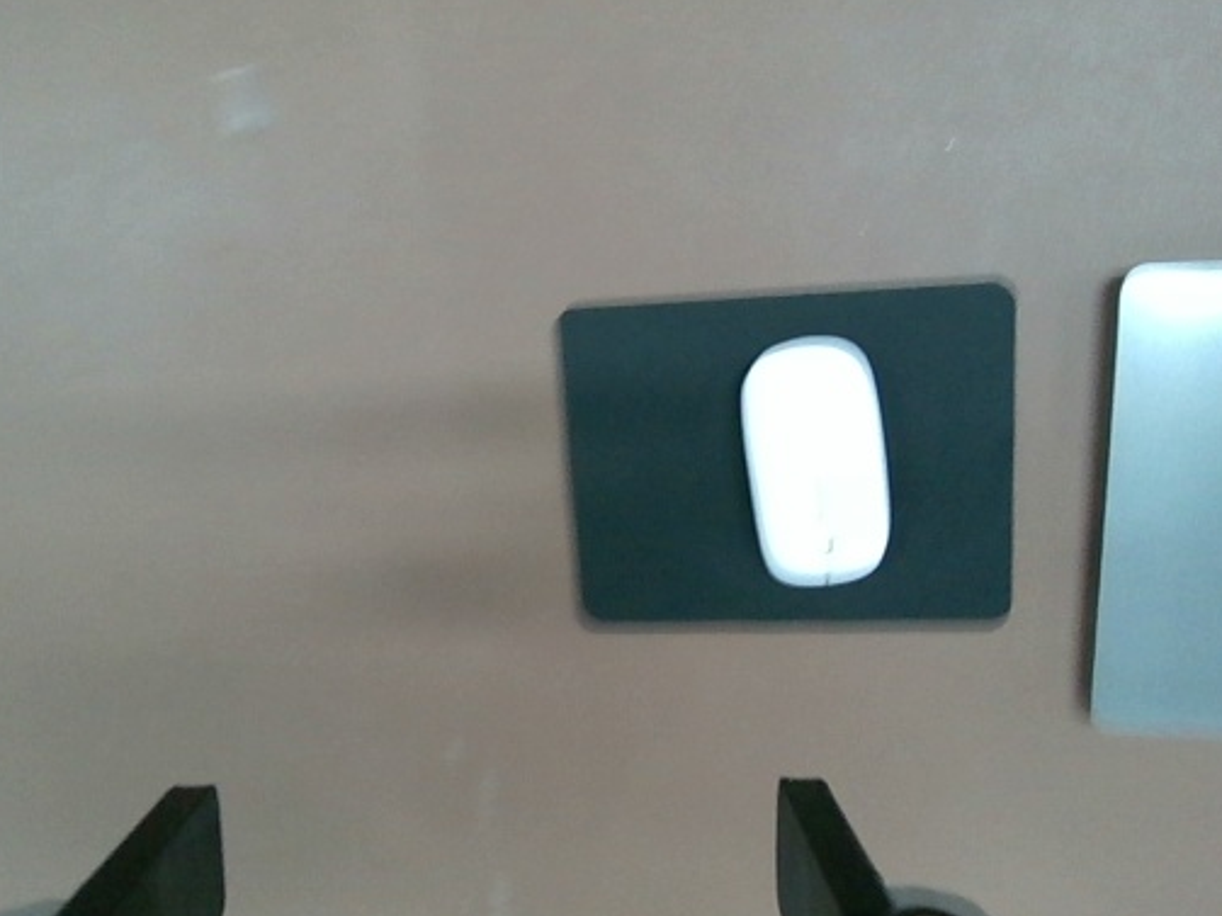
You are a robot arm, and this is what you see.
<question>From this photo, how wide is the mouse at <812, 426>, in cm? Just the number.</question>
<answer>6.0</answer>
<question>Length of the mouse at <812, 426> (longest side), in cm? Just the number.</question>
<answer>11.5</answer>
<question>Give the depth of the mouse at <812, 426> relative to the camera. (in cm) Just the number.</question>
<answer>42.1</answer>
